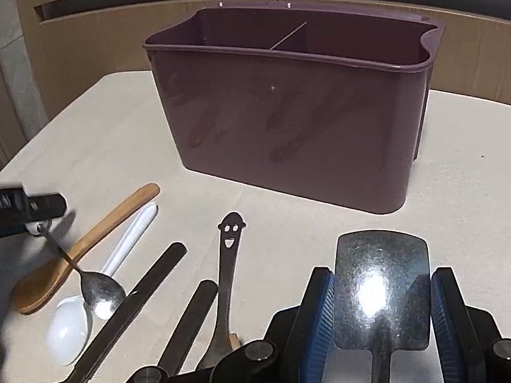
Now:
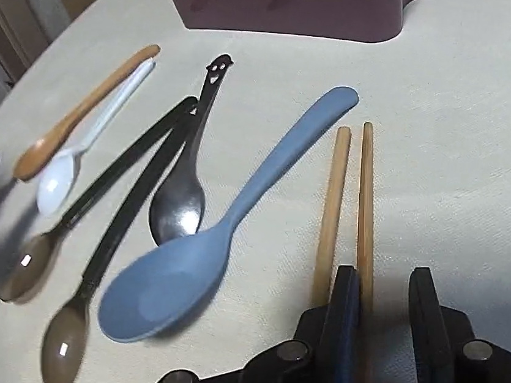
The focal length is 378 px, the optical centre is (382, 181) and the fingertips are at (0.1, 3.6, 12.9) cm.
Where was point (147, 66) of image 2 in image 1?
[149, 210]
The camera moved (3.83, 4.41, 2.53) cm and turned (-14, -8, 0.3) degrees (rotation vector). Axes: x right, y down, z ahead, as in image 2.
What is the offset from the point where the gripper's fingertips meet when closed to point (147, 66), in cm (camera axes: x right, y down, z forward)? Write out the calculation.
Match in image 1: (149, 210)
Lens distortion: too large to triangulate
Estimated depth ≈ 22.2 cm
Right of the camera ≈ -16.7 cm
Down from the camera ≈ -8.2 cm
From the fingertips = (right, down, depth) - fingertips = (-16.7, -8.2, 22.2) - (0.1, 3.6, 12.9) = (-16.8, -11.8, 9.3) cm
Would the fingertips close on that exact spot? no
